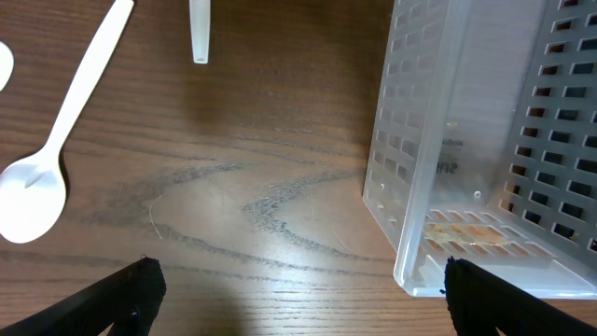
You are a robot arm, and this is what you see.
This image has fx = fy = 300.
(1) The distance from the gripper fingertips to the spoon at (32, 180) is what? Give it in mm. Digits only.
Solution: 182
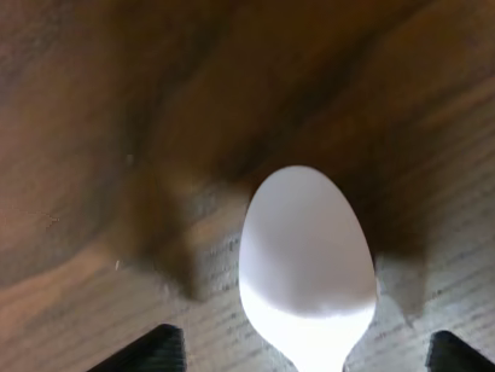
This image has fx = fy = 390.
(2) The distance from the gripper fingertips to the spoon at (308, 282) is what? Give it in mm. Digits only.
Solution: 19
